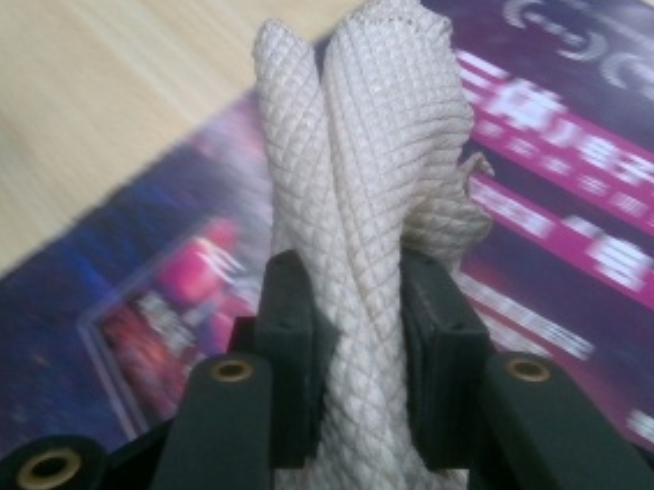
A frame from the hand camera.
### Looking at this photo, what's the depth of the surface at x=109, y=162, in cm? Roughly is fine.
approximately 14 cm

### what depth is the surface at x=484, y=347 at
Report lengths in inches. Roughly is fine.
approximately 3 in

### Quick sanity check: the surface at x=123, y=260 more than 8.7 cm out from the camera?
yes

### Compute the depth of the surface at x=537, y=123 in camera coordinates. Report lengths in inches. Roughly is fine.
approximately 5 in

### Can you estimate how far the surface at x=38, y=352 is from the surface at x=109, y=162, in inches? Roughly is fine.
approximately 2 in

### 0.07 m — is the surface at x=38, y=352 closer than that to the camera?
no

